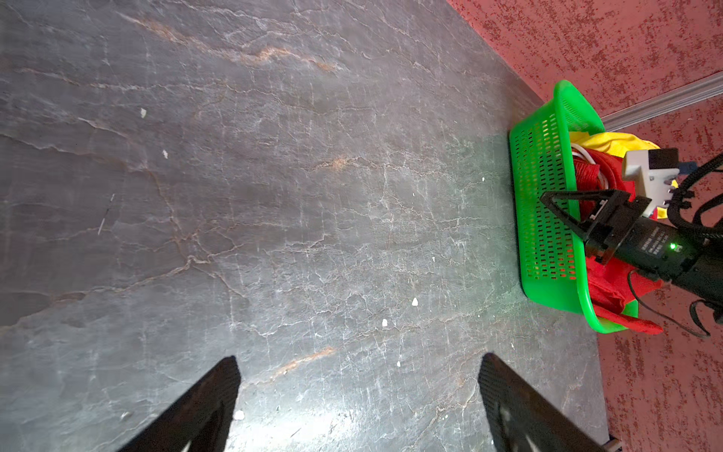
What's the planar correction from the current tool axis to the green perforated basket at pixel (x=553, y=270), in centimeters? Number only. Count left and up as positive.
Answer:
(-29, -14)
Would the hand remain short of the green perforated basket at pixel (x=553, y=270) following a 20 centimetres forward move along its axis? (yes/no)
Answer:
yes
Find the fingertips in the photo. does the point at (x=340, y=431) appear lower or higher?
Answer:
lower
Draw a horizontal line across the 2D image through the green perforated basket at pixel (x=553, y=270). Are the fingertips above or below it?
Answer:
below
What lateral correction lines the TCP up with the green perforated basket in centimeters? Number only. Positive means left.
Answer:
-29
